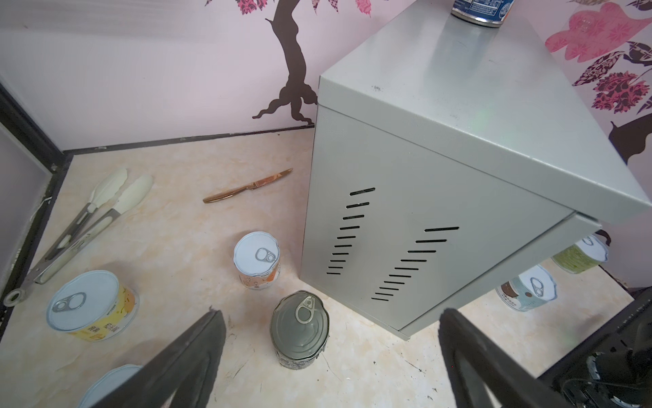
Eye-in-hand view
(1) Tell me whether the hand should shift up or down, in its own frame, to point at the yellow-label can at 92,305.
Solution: Down.
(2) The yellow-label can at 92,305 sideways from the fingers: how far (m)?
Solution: Left: 0.314 metres.
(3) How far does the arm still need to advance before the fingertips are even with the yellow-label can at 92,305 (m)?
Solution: 0.152 metres.
